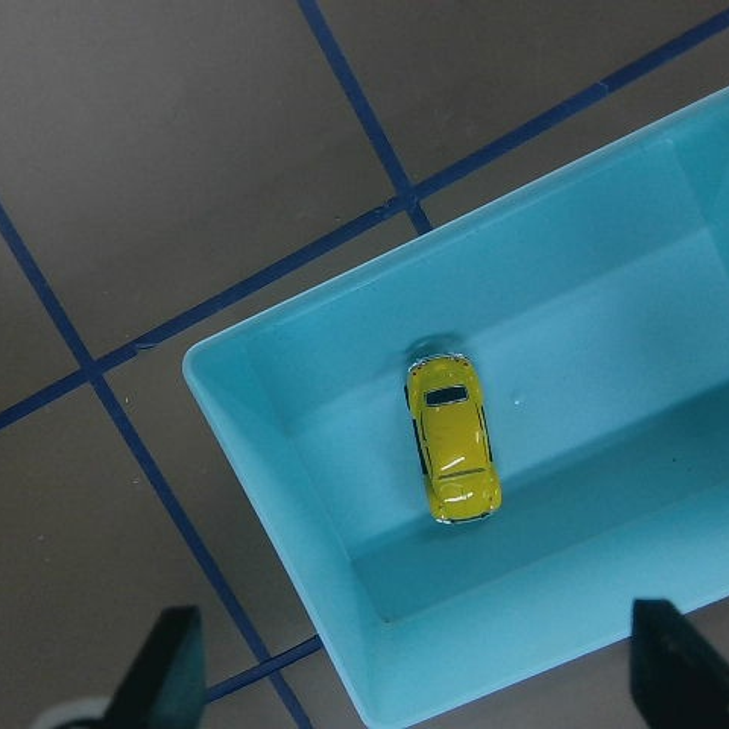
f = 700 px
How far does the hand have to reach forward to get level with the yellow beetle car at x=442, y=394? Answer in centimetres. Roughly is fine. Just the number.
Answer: 27
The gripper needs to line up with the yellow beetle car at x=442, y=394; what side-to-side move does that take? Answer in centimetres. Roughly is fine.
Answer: 4 to the right
